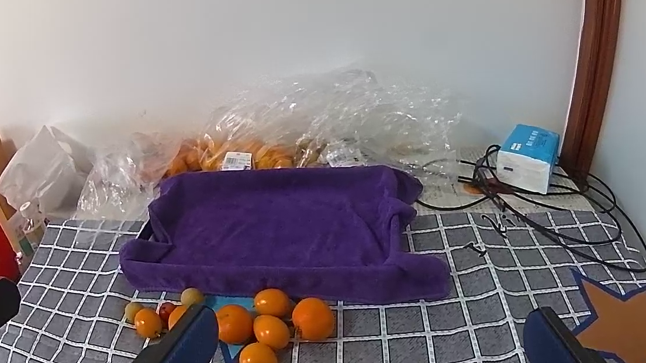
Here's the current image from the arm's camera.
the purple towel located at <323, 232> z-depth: 45.3 centimeters
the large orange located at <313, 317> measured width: 3.9 centimeters
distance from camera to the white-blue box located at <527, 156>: 51.5 centimeters
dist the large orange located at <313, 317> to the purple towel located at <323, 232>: 15.3 centimeters
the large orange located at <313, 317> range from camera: 31.6 centimeters
